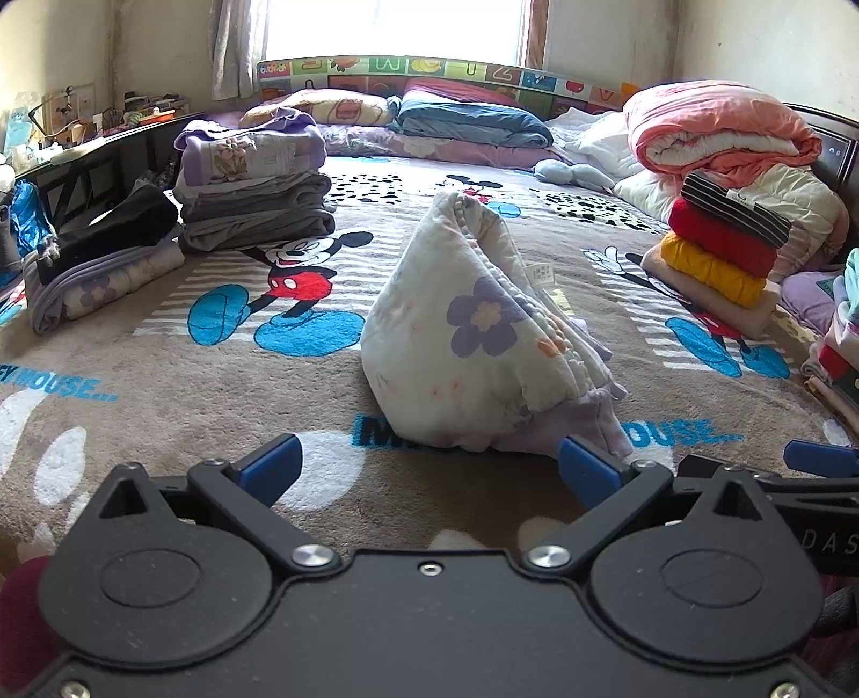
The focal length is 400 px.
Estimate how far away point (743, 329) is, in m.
0.479
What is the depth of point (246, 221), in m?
0.558
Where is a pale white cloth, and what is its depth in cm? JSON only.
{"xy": [463, 352], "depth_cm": 25.0}
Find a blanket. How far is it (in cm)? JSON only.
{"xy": [153, 396], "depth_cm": 29.6}
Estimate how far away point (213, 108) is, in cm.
145.2
